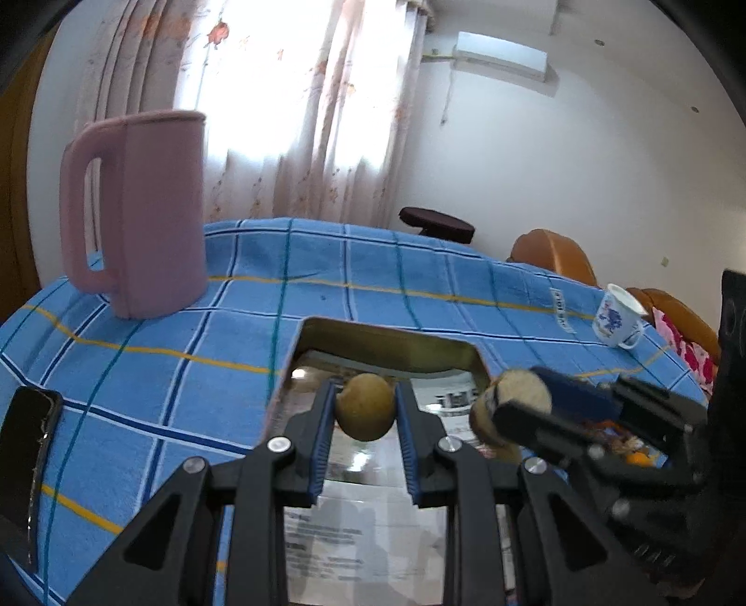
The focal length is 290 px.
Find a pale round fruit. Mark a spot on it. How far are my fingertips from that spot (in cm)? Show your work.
Where the fingertips would meet: at (364, 393), depth ~ 13.1 cm
Pale round fruit: at (363, 409), depth ~ 10.7 cm
Forward = object depth - fingertip depth = 10.7 - 13.1 = -2.4 cm
Right of the fingertips ~ 0.0 cm
Down from the fingertips ~ 0.0 cm
Total distance = sqrt(forward**2 + right**2 + down**2) = sqrt((-2.4)**2 + 0.0**2 + 0.0**2) = 2.4 cm
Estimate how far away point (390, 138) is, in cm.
190.6
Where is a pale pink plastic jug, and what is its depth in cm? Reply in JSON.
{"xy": [154, 272], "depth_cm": 22.9}
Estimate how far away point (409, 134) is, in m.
2.172
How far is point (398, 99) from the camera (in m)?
1.718
